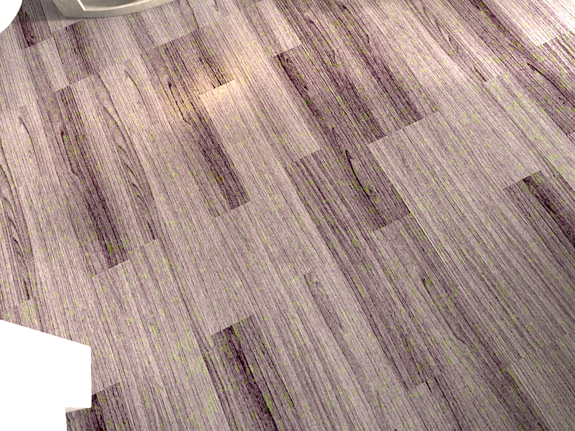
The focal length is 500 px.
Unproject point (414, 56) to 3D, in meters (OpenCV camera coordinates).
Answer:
(0.39, -0.43, 1.52)

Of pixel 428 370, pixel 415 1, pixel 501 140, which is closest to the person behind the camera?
pixel 428 370

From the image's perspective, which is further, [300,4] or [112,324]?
[300,4]

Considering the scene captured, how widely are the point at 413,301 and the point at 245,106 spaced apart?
2.45ft

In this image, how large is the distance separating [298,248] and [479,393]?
1.78 ft

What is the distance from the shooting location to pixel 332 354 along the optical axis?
1.19 metres

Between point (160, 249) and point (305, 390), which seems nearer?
point (305, 390)

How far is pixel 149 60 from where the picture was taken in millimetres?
1628

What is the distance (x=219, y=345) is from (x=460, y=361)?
57cm

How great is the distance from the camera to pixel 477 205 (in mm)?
1304

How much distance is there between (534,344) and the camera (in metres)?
1.15

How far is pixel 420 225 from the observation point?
1.30 meters

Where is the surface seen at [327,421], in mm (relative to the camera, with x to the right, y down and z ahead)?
(90, 511, 1130)

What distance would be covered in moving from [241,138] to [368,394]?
30.4 inches

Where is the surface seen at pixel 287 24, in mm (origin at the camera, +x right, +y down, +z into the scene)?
(1, -561, 1629)

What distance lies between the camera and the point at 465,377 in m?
1.14

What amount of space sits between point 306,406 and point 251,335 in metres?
0.21

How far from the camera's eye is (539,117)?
139 cm

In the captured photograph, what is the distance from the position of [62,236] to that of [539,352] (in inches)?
49.6

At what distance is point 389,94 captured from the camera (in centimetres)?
148

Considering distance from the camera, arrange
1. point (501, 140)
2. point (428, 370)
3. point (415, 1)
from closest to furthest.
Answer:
1. point (428, 370)
2. point (501, 140)
3. point (415, 1)

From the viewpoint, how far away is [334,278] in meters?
1.26
